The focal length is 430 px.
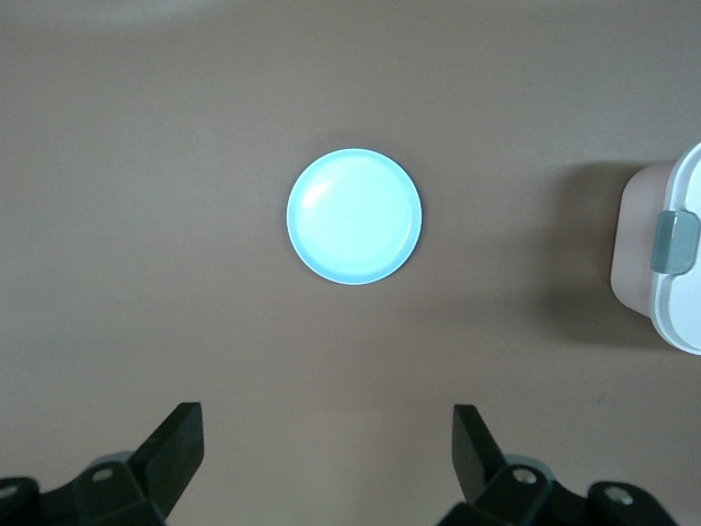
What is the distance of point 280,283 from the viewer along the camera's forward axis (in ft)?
2.037

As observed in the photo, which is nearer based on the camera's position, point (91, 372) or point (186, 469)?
point (186, 469)

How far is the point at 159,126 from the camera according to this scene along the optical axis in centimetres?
59.9

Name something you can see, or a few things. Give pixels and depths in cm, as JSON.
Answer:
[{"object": "white lidded box", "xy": [670, 258], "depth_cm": 43.3}, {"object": "empty light blue plate", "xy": [354, 216], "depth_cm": 59.6}]

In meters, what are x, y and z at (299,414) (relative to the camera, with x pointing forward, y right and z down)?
(0.647, -0.083, 0.225)

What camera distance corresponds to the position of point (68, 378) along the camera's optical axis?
25.92 inches

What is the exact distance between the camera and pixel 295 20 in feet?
1.872

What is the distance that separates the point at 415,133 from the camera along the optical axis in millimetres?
583

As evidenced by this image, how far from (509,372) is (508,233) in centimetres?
20.3

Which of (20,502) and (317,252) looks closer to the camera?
(20,502)

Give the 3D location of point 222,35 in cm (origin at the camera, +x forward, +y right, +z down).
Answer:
(57.8, -18.0, -31.8)

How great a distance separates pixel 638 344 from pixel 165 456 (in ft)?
2.211

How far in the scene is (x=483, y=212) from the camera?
59.3cm

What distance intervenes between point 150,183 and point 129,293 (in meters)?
0.167

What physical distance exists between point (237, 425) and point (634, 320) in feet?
1.999

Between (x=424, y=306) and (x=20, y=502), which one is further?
(x=424, y=306)

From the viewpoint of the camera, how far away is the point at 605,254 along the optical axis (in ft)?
1.941

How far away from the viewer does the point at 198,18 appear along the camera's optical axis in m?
0.576
